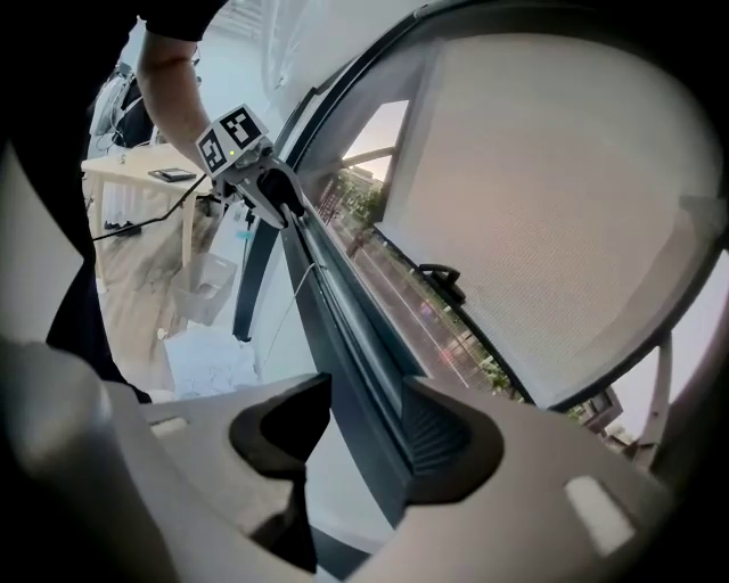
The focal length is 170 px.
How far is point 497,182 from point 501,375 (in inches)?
17.31

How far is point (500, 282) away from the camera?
33.3cm

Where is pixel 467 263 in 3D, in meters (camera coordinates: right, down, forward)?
(0.261, -0.069, 0.400)

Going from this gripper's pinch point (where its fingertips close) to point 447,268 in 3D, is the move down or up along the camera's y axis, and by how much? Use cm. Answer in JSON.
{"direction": "up", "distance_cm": 11.0}

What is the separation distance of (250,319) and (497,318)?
3.420 ft

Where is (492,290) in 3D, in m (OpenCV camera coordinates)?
(0.298, 0.001, 0.350)

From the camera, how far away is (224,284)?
82.8cm

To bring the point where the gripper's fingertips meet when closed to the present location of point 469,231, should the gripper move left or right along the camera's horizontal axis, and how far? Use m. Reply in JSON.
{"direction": "right", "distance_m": 0.269}

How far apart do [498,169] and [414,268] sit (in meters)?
0.351

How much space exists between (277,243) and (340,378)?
58.1cm

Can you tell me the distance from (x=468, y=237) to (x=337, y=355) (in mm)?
419

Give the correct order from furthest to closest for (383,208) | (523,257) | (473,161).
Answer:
(383,208) → (473,161) → (523,257)

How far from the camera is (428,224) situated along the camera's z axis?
19.15 inches

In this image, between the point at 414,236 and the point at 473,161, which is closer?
the point at 473,161

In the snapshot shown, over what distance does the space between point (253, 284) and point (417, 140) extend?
0.846 metres

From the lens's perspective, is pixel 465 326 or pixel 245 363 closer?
pixel 465 326

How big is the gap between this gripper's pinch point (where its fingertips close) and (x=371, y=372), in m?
0.029

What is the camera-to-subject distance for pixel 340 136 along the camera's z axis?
1.354ft

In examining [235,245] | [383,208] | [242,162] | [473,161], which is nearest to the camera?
[242,162]

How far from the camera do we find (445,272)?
0.446m

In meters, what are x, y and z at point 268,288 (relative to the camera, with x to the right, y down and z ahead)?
(-0.390, -0.008, 0.637)

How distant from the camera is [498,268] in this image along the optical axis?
33.4 cm

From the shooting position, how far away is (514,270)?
0.303 m

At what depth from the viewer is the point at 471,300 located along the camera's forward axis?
0.398 metres

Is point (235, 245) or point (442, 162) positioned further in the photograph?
point (235, 245)

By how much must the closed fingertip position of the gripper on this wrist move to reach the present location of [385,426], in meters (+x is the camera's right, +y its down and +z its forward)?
(0.023, 0.054, 0.008)

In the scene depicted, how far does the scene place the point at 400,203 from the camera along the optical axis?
569 mm
